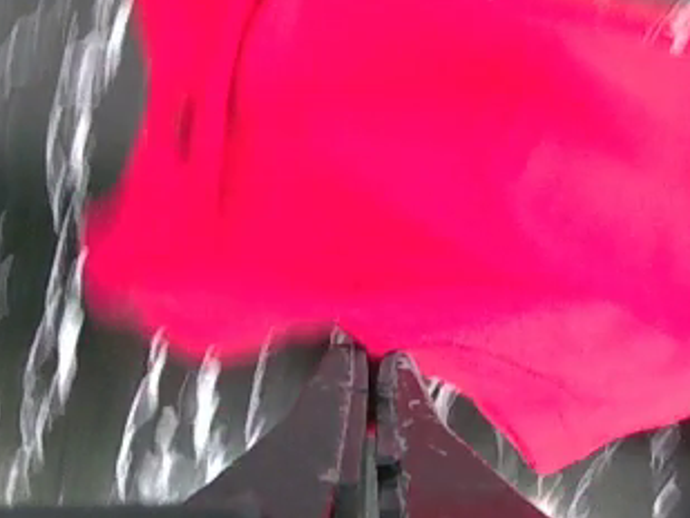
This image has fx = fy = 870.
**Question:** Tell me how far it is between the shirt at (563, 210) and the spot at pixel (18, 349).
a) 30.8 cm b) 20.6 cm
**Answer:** a

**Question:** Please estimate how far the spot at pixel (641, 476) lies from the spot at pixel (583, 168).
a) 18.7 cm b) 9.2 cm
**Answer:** a

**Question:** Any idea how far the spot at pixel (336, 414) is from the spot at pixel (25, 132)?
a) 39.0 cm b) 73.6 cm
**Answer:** a

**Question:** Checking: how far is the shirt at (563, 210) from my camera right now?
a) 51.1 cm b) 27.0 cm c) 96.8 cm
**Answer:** a

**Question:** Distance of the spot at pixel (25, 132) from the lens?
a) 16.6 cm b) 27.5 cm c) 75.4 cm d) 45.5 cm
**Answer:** d

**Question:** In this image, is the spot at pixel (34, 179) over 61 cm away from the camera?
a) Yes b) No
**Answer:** b

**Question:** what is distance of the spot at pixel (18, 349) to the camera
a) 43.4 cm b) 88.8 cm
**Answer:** a

